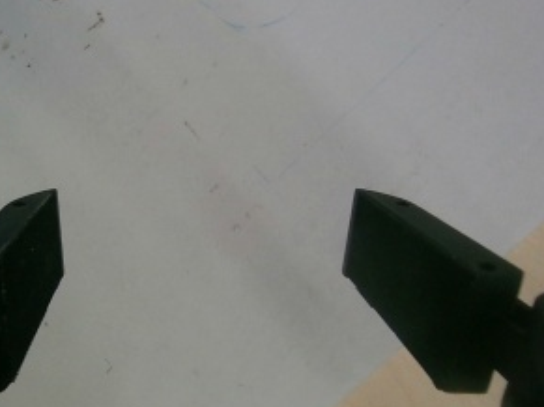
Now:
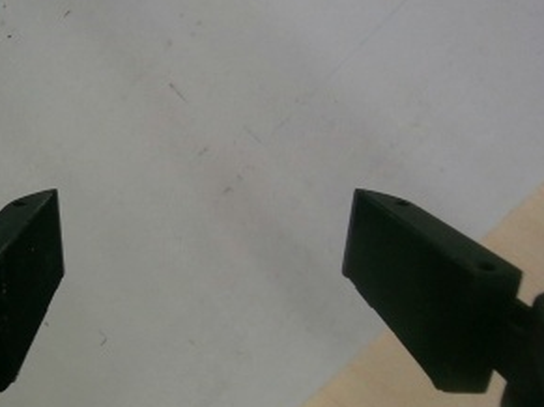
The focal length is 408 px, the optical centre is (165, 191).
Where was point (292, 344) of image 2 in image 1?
[292, 378]
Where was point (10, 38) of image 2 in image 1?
[29, 67]
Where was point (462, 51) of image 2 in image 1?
[460, 107]
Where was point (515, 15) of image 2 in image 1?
[507, 77]
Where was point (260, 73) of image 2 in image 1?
[271, 116]
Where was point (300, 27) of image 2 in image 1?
[310, 74]
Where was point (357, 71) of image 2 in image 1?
[363, 120]
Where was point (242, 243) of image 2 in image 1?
[247, 278]
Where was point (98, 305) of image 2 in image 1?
[105, 333]
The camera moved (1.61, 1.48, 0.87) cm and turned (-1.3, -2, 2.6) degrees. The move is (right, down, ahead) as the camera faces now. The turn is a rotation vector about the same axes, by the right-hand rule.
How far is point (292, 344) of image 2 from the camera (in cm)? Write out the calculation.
Same point in image 1: (292, 378)
Lens distortion: small
Corrected for the turn = (292, 378) rotated by (1.3, 2, -2.6) degrees = (315, 363)
Parallax in x = 315 - 292 = 23 px
Pixels from centre = 315 - 165 = 150 px
Depth = (focal length * move right - pixels from centre * move ahead) / parallax = (408 * 1.61 - 150 * 0.87) / 23 = (656.88 - 130.5) / 23 = 526.38 / 23 = 22.9 cm
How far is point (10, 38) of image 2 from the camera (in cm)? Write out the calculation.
Same point in image 1: (29, 67)
Lens distortion: small
Corrected for the turn = (29, 67) rotated by (1.3, 2, -2.6) degrees = (38, 64)
Parallax in x = 38 - 10 = 28 px
Pixels from centre = 38 - 165 = -127 px
Depth = (focal length * move right - pixels from centre * move ahead) / parallax = (408 * 1.61 - (-127) * 0.87) / 28 = (656.88 - (-110.49)) / 28 = 767.37 / 28 = 27.4 cm
